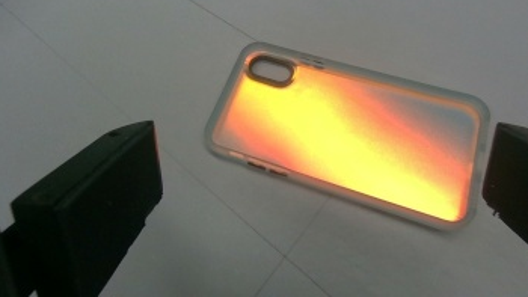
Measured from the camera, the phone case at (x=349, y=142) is 7.3 inches away.
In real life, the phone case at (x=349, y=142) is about 5.9 inches long.
